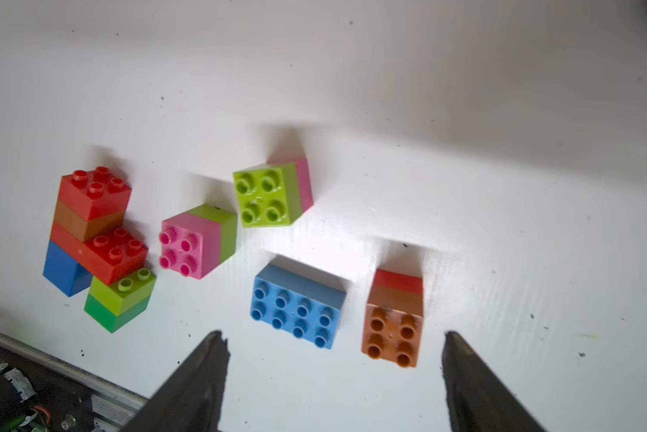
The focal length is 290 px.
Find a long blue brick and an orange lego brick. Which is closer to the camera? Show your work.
Long blue brick: at (288, 295), depth: about 19.3 cm
Orange lego brick: at (84, 229), depth: about 21.8 cm
Depths: 19.3 < 21.8
Answer: long blue brick
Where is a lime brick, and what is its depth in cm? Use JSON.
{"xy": [119, 295], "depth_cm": 22.4}
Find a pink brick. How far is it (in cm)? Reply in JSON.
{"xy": [190, 234], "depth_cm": 18.5}
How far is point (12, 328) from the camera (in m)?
0.31
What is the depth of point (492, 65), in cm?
15.4
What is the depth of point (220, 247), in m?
0.20
